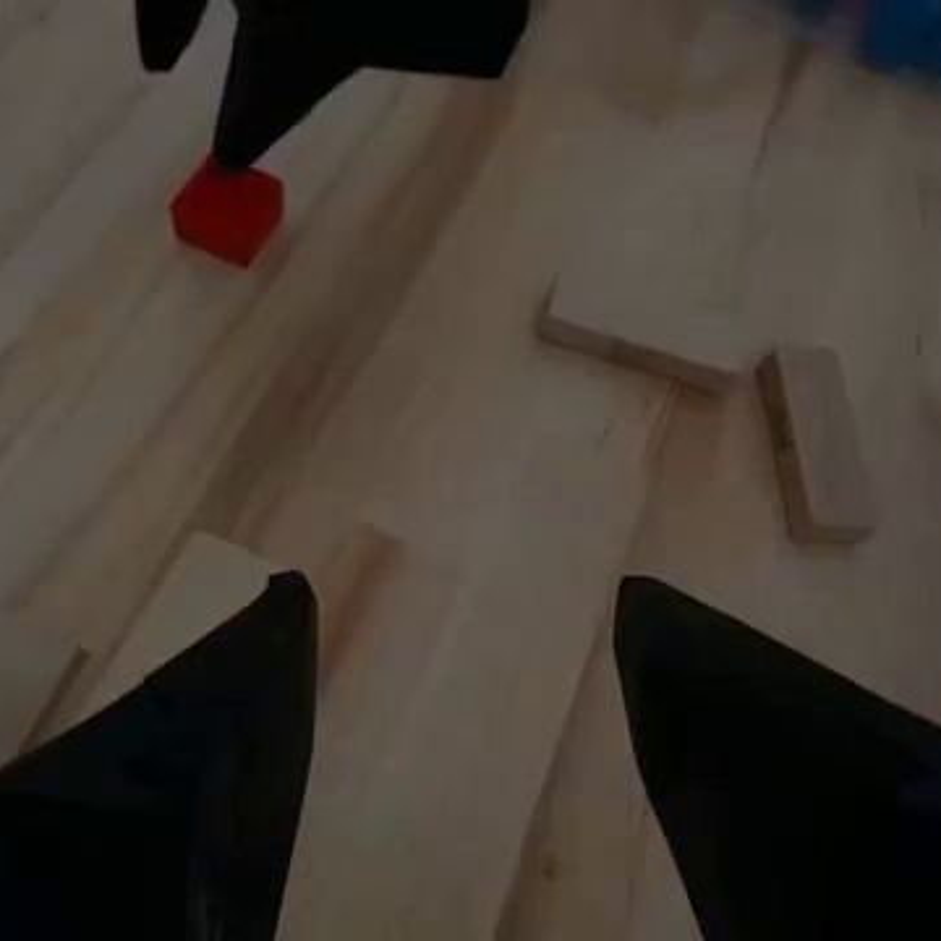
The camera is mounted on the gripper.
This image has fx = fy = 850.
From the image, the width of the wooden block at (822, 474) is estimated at 1.1 in.
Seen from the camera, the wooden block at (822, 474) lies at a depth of 11.8 in.
